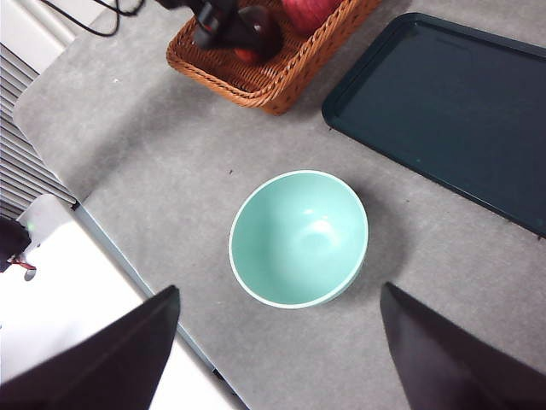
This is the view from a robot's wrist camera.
Input: Tell me how to nudge the arm so it's aiming right at the dark tray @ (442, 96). (in mm) Answer in a sentence.
Output: The lateral and vertical move bringing the gripper in line with the dark tray is 160 mm to the right and 33 mm up.
Input: Determine how far the end effector tips are from the teal bowl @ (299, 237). (in mm) Reply in plain English.
Output: Straight-line range from the fingertips to the teal bowl: 249 mm.
Input: How far in front of the tool tip does the dark tray sit along the approach axis, ignoring sideways offset? (in mm) Answer in a sentence.
Output: Depth-wise, along the approach, the dark tray lies in front of the fingers by 289 mm.
